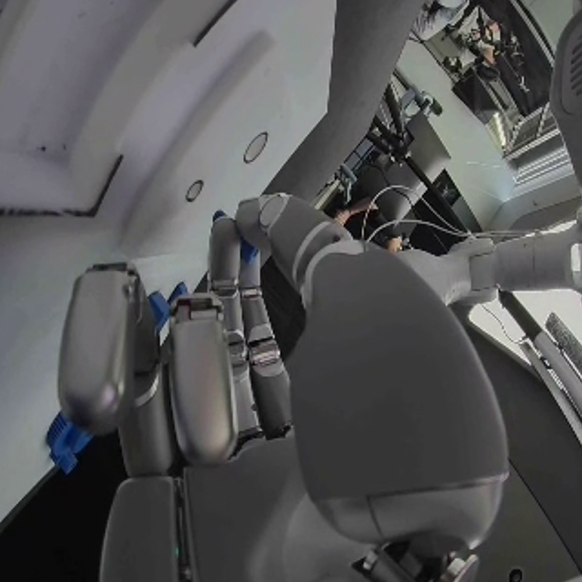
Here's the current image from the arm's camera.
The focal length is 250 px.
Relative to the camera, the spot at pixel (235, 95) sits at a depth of ten centimetres.
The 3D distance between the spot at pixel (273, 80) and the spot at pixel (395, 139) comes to eighty-one centimetres.
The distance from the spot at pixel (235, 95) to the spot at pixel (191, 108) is two centimetres.
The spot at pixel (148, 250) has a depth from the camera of thirteen centimetres.
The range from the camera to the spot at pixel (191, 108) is nine centimetres.
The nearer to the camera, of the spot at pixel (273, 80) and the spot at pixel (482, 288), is the spot at pixel (273, 80).
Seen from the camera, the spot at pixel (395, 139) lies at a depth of seventy-five centimetres.
